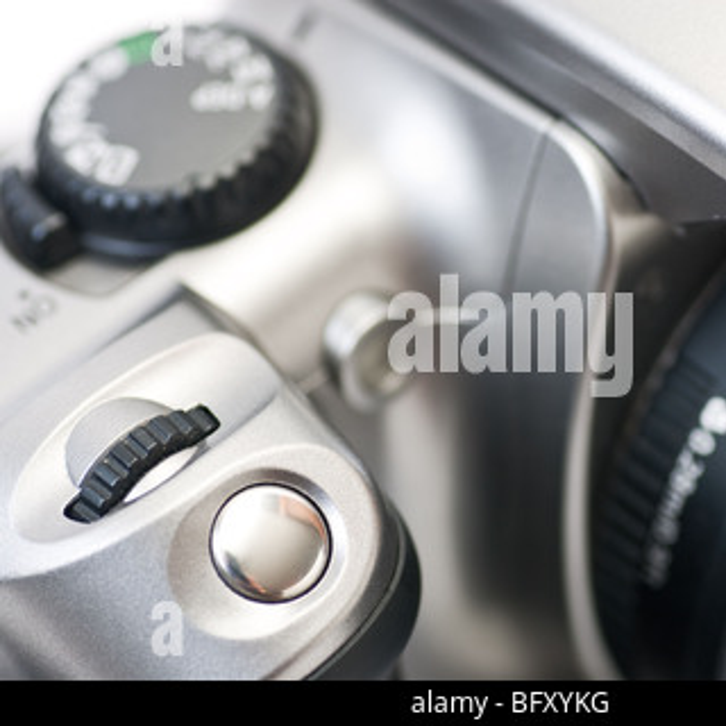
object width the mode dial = 2 centimetres
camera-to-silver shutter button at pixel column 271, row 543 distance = 17 centimetres
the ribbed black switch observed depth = 17 centimetres
